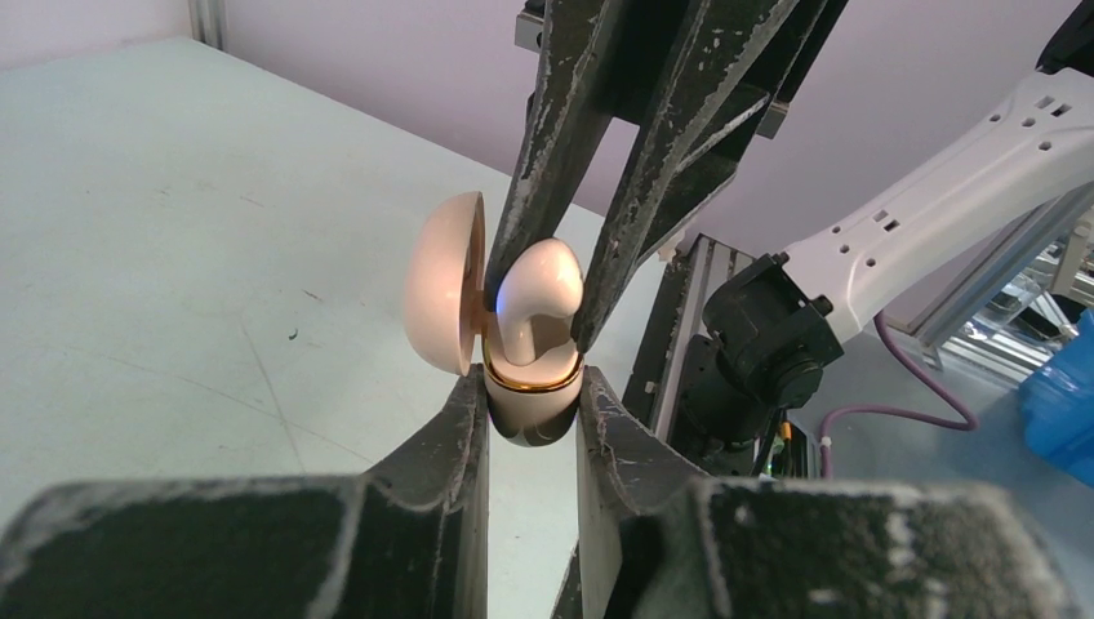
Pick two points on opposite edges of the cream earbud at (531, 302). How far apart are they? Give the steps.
Real size ≈ 2.3 cm
Edge pixels: (501, 338), (574, 253)
Apparent size = sqrt((574 - 501)^2 + (338 - 253)^2) = 112 px
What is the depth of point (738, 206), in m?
0.681
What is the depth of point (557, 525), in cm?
36.6
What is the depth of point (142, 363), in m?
0.366
